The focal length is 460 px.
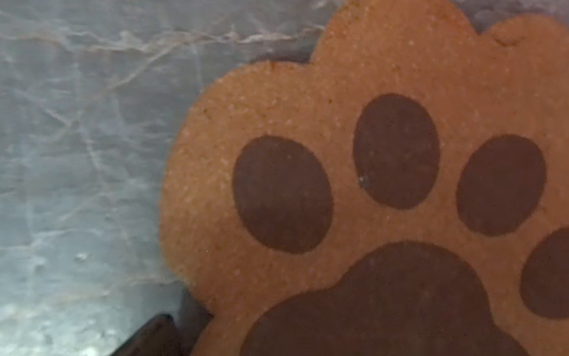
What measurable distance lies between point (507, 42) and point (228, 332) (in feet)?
0.283

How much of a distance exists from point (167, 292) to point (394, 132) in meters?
0.059

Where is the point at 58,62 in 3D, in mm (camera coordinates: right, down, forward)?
(-47, -24, 110)

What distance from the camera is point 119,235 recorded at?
0.373ft

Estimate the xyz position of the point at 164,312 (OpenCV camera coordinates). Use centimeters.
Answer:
(-2.4, 2.6, 11.5)

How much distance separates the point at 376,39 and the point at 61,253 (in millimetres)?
79

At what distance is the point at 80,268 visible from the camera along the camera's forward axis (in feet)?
0.376

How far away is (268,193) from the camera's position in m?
0.104

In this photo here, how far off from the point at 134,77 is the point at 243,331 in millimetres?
56

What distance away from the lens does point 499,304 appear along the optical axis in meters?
0.104

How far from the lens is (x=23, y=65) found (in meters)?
0.111

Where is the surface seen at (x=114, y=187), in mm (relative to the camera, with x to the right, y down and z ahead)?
(-35, 1, 113)

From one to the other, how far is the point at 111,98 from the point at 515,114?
91mm

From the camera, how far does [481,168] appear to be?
10.1cm

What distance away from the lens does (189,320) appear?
0.115 m

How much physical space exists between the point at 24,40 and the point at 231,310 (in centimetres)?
6.9

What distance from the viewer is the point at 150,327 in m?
0.105

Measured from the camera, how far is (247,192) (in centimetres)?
10.4
